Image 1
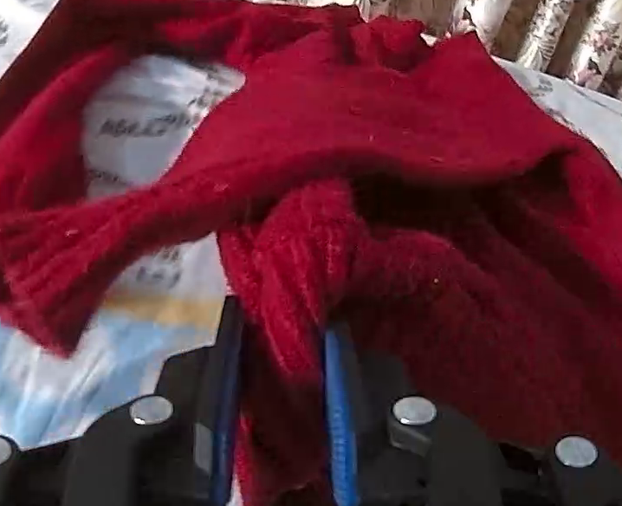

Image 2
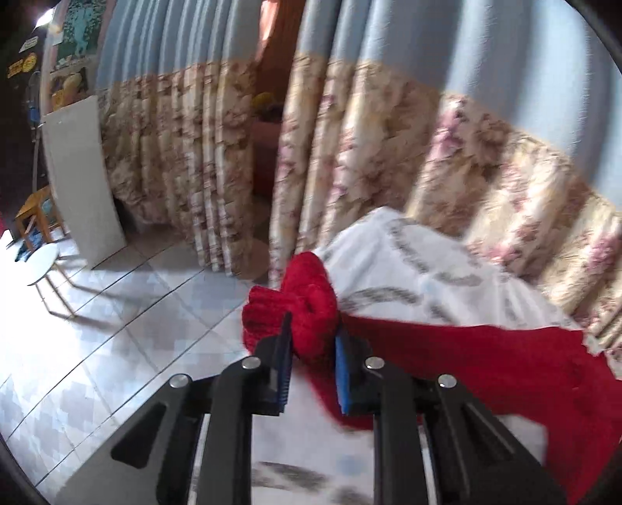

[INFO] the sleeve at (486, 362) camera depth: 172 mm
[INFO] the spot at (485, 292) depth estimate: 271 mm
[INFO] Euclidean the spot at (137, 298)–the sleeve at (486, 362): 1326 mm
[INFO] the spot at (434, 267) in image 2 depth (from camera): 286 mm
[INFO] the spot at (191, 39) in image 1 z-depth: 399 mm
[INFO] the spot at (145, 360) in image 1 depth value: 222 mm
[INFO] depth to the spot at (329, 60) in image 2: 403 mm
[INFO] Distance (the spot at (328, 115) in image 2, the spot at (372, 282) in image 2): 408 mm
